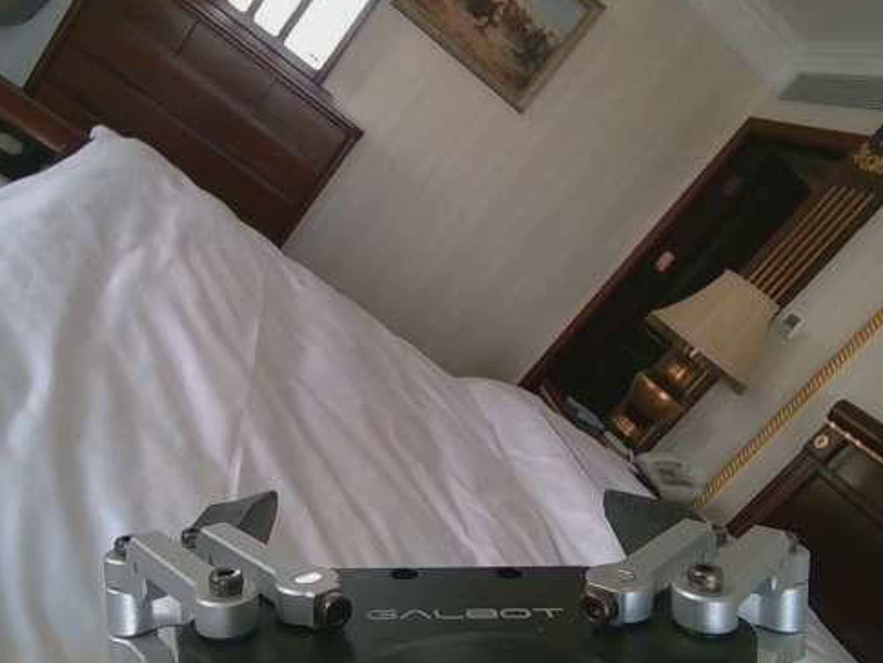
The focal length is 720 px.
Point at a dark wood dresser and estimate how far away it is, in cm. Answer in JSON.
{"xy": [142, 59], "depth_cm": 276.1}
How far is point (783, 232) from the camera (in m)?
2.925
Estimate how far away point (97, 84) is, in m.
2.773
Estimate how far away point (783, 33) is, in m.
3.452
